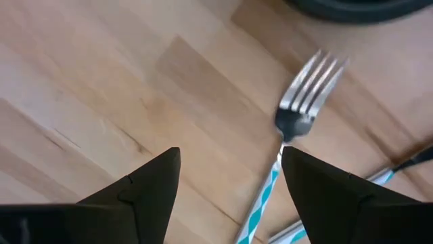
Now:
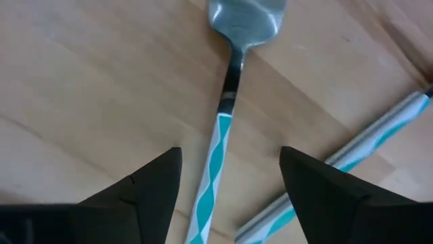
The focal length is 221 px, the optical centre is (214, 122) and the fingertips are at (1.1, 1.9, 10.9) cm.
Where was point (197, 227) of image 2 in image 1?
[247, 232]
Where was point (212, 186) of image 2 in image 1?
[261, 208]
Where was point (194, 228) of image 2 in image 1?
[245, 232]
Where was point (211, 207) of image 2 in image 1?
[257, 221]
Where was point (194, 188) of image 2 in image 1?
[248, 208]
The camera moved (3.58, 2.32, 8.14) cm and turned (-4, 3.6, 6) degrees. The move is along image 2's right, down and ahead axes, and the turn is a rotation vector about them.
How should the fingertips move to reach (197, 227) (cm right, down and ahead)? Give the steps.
Match in image 1: (247, 232)
Lens distortion: small
Corrected for the turn = (247, 232) rotated by (4, -3.6, -6) degrees = (242, 209)
Parallax in x = 242 - 197 = 45 px
Pixels from centre = 242 - 214 = 28 px
Depth = (focal length * move right - pixels from centre * move ahead) / parallax = (221 * 3.58 - 28 * 8.14) / 45 = (791.18 - 227.92) / 45 = 563.26 / 45 = 12.5 cm
Right of the camera = (x - centre x) * depth / focal length = (197 - 214) * 12.5 / 221 = -1.0 cm
Down from the camera = (y - centre y) * depth / focal length = (227 - 122) * 12.5 / 221 = 5.9 cm
From the fingertips = (right, down, depth) - fingertips = (-1.0, 5.9, 12.5) - (1.1, 1.9, 10.9) = (-2.1, 4.0, 1.6) cm
Is that point where the fingertips would close? no
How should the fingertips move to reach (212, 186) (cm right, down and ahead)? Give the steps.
Match in image 1: (261, 208)
Lens distortion: small
Corrected for the turn = (261, 208) rotated by (4, -3.6, -6) degrees = (253, 185)
Parallax in x = 253 - 212 = 41 px
Pixels from centre = 253 - 214 = 39 px
Depth = (focal length * move right - pixels from centre * move ahead) / parallax = (221 * 3.58 - 39 * 8.14) / 41 = (791.18 - 317.46) / 41 = 473.72 / 41 = 11.6 cm
Right of the camera = (x - centre x) * depth / focal length = (212 - 214) * 11.6 / 221 = -0.1 cm
Down from the camera = (y - centre y) * depth / focal length = (186 - 122) * 11.6 / 221 = 3.4 cm
From the fingertips = (right, down, depth) - fingertips = (-0.1, 3.4, 11.6) - (1.1, 1.9, 10.9) = (-1.2, 1.5, 0.7) cm
Is that point where the fingertips would close? maybe
